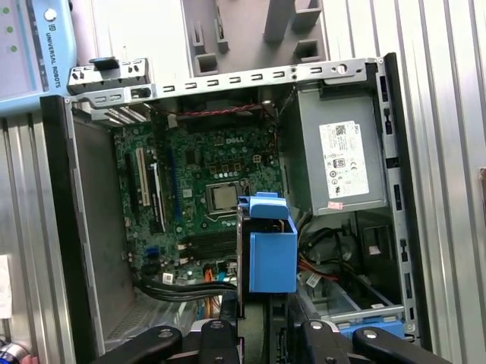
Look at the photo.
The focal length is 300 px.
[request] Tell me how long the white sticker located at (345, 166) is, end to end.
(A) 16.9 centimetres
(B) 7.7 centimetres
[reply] (B) 7.7 centimetres
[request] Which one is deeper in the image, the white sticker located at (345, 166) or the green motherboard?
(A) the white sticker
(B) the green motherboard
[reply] (B) the green motherboard
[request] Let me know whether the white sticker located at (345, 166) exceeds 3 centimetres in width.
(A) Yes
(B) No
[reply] (A) Yes
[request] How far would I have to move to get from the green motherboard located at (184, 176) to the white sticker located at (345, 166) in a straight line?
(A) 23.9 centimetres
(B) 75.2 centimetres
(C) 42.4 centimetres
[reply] (A) 23.9 centimetres
